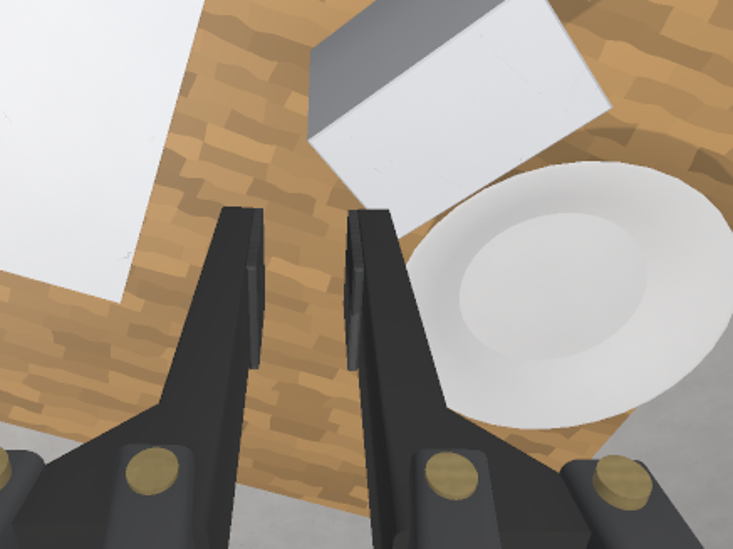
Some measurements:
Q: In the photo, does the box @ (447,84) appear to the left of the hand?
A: no
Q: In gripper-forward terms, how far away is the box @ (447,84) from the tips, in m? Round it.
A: ~0.12 m
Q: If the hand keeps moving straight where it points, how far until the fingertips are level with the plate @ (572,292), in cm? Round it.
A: ~21 cm
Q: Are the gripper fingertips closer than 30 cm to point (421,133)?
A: yes
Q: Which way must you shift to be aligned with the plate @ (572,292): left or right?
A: right
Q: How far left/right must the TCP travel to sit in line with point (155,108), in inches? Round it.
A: left 3 in
